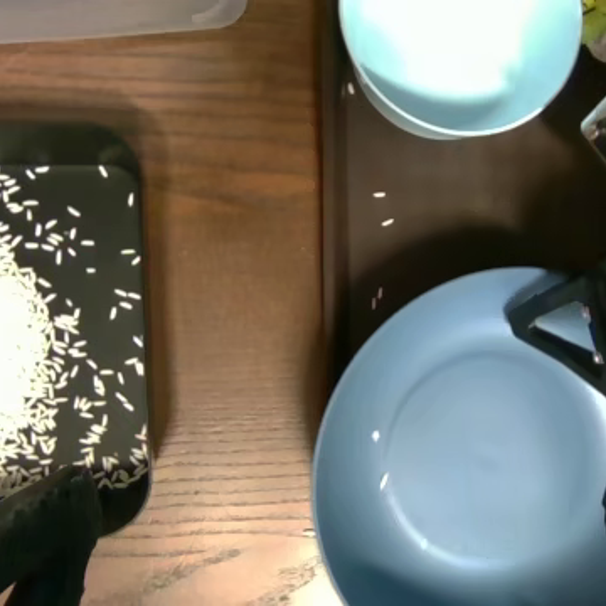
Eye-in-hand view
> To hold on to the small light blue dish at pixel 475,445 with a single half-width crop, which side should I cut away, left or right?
Left.
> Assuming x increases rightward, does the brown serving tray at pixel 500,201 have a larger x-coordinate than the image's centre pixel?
Yes.
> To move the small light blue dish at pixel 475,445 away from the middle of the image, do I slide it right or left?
Right.
